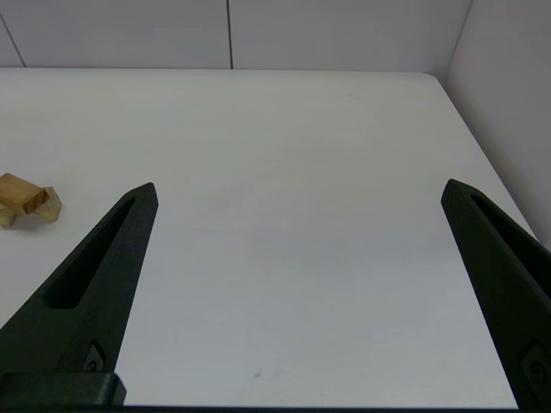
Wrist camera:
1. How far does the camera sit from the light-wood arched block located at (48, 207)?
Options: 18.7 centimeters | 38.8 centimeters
38.8 centimeters
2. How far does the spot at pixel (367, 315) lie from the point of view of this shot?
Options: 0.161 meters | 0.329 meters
0.329 meters
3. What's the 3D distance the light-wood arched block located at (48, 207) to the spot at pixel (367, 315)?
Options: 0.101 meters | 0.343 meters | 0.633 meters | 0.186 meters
0.343 meters
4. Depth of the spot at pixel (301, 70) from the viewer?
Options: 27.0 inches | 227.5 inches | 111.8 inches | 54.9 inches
27.0 inches
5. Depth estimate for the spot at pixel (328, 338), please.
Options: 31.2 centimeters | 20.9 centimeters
31.2 centimeters
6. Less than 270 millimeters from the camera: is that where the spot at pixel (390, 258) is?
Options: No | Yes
No
